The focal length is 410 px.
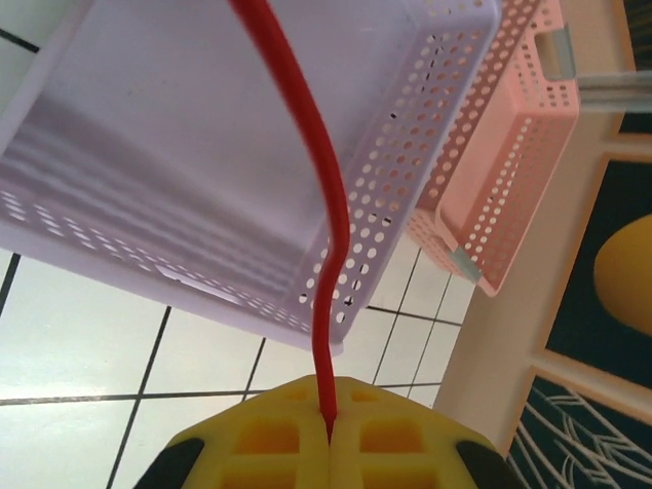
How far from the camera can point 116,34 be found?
0.761ft

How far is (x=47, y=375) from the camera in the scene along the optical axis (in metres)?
0.253

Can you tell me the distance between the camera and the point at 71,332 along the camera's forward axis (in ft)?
0.841

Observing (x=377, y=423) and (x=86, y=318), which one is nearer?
(x=377, y=423)

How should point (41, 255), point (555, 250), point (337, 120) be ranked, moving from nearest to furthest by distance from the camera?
point (41, 255), point (337, 120), point (555, 250)

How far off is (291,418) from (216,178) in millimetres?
250

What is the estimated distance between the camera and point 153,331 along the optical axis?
29.5 centimetres

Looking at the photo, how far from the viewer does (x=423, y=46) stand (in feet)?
1.296

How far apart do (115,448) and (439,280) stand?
0.426m

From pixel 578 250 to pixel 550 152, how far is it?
0.572ft

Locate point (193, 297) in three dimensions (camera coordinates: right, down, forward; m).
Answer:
(-0.071, 0.028, 0.217)

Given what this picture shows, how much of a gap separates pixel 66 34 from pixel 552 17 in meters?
0.483

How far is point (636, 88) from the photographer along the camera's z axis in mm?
598

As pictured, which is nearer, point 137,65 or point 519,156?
point 137,65

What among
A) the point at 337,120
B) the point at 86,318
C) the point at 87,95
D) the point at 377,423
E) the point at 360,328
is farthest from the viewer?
the point at 360,328

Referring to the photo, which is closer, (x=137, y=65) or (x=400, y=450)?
(x=400, y=450)

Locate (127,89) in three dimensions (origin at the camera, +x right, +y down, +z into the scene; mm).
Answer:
(-120, -93, 243)

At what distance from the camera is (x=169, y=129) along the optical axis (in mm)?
266

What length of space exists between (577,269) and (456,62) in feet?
1.379

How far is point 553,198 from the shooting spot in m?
0.659

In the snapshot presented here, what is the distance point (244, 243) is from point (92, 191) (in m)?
0.118

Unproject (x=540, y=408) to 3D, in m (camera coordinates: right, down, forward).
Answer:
(0.323, 0.247, 0.606)

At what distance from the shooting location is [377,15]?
1.197 ft
